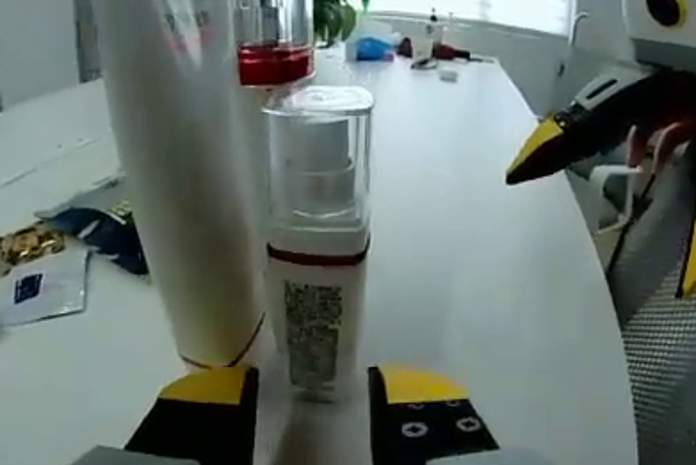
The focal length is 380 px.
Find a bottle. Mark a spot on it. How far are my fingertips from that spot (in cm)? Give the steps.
Where the fingertips would meet: at (297, 340), depth: about 12.4 cm
Bottle: at (319, 123), depth: about 8.6 cm
Ahead = object depth - fingertip depth = 8.6 - 12.4 = -3.8 cm
Right of the fingertips: about 0.6 cm
Down from the fingertips: about -6.7 cm
Distance = sqrt(ahead^2 + right^2 + down^2) = sqrt((-3.8)^2 + 0.6^2 + (-6.7)^2) = 7.7 cm
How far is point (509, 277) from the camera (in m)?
0.208
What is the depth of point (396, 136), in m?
0.442
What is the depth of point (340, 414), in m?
0.137
